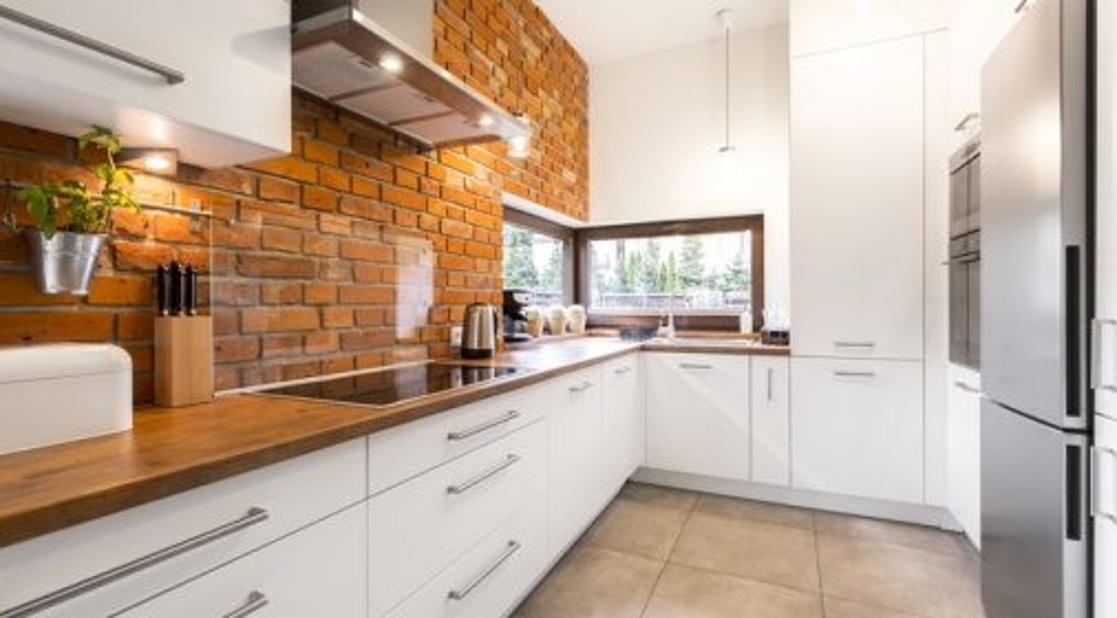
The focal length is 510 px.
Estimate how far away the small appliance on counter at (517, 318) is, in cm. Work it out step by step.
Endpoints: (515, 289), (516, 341)
Actual size ~ 28.6 cm
Size in the image = sqrt((516 - 515)**2 + (341 - 289)**2) = 52 px
Distance from the camera = focal length * actual size / size in the image = 510 * 28.6 / 52 = 280.5 cm
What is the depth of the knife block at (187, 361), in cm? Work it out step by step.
Endpoints: (184, 315), (184, 405)
Actual size ~ 21.2 cm
Size in the image = 405 - 315 = 90 px
Distance from the camera = focal length * actual size / size in the image = 510 * 21.2 / 90 = 120.1 cm
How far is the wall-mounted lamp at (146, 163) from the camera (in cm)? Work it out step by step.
Endpoints: (116, 161), (177, 162)
Actual size ~ 14.3 cm
Size in the image = sqrt((177 - 116)**2 + (162 - 161)**2) = 61 px
Distance from the camera = focal length * actual size / size in the image = 510 * 14.3 / 61 = 119.6 cm
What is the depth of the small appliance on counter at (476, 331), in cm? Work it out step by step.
Endpoints: (481, 303), (477, 358)
Actual size ~ 23.4 cm
Size in the image = sqrt((481 - 477)**2 + (358 - 303)**2) = 55 px
Distance from the camera = focal length * actual size / size in the image = 510 * 23.4 / 55 = 217.0 cm
